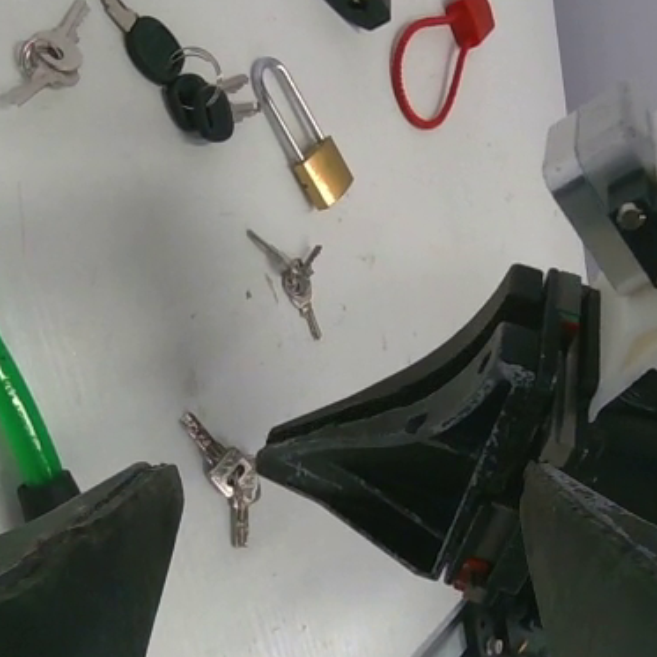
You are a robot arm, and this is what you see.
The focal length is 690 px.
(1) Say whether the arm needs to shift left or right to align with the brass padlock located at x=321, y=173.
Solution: Left.
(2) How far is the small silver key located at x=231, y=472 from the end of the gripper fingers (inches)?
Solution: Approx. 6.2 in.
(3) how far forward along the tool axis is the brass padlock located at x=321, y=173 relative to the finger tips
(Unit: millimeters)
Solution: Approx. 220 mm.
